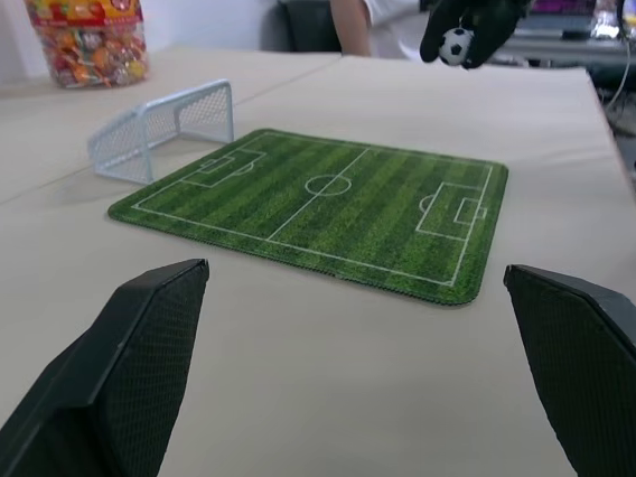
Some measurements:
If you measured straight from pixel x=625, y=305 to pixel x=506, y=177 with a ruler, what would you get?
Approximately 273 millimetres

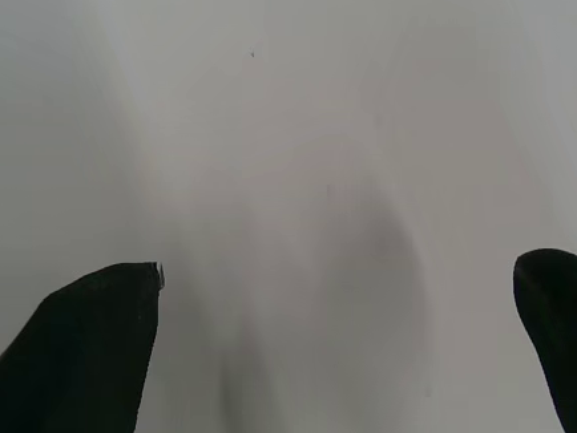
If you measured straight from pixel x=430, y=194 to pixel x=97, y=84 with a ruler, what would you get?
Approximately 92 millimetres

